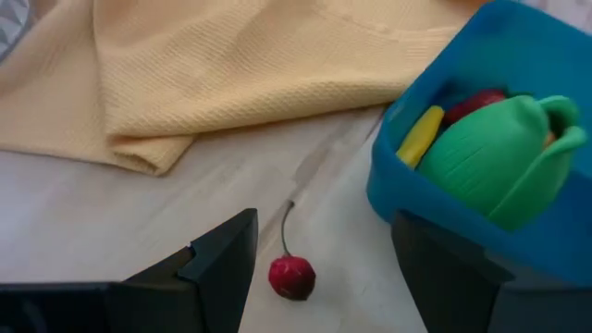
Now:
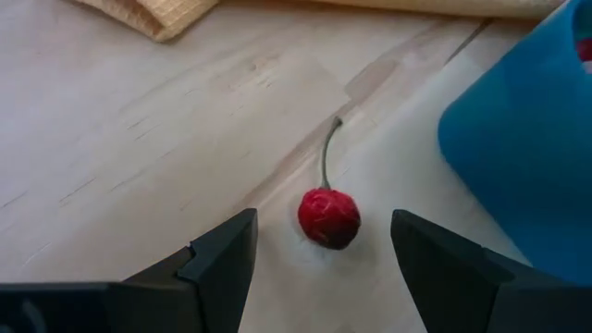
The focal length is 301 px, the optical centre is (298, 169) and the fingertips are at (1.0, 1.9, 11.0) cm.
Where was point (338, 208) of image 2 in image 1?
[294, 270]
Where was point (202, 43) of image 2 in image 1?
[186, 171]
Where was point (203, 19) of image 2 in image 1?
[185, 154]
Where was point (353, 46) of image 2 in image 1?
[294, 147]
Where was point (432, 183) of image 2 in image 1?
[372, 236]
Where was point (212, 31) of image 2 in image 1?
[193, 161]
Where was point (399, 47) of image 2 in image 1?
[326, 139]
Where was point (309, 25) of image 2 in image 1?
[259, 140]
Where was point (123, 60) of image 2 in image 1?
[134, 194]
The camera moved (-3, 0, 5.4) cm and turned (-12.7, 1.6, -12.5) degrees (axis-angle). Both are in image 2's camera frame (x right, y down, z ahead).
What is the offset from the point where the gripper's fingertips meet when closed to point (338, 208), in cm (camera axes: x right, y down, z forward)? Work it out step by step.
Match in image 1: (294, 270)
Lens distortion: small
With the camera's turn undone = (294, 270) rotated by (12.7, -1.6, 12.5) degrees = (272, 196)
Parallax in x = 272 - 338 = -66 px
Pixels from centre = 272 - 298 = -26 px
Depth = (focal length * move right - pixels from centre * move ahead) / parallax = (301 * (-3) - (-26) * 5.4) / (-66) = (-903 - (-140.4)) / (-66) = -762.6 / (-66) = 11.6 cm
Right of the camera = (x - centre x) * depth / focal length = (338 - 298) * 11.6 / 301 = 1.5 cm
Down from the camera = (y - centre y) * depth / focal length = (208 - 169) * 11.6 / 301 = 1.5 cm
From the fingertips = (right, down, depth) - fingertips = (1.5, 1.5, 11.6) - (1.0, 1.9, 11.0) = (0.5, -0.4, 0.6) cm
Would closing now pinch that exact spot? maybe
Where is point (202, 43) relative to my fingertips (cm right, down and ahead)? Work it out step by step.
Match in image 1: (186, 171)
Lens distortion: small
With the camera's turn undone = (186, 171) rotated by (12.7, -1.6, 12.5) degrees = (182, 77)
Parallax in y = 77 - 43 = 34 px
Pixels from centre = 77 - 169 = -92 px
Depth = (focal length * move down - pixels from centre * move ahead) / parallax = (301 * 0 - (-92) * 5.4) / 34 = (0 - (-496.8)) / 34 = 496.8 / 34 = 14.6 cm
Right of the camera = (x - centre x) * depth / focal length = (202 - 298) * 14.6 / 301 = -4.7 cm
Down from the camera = (y - centre y) * depth / focal length = (43 - 169) * 14.6 / 301 = -6.1 cm
From the fingertips = (right, down, depth) - fingertips = (-4.7, -6.1, 14.6) - (1.0, 1.9, 11.0) = (-5.7, -8.0, 3.6) cm
Would closing now pinch that exact spot? no
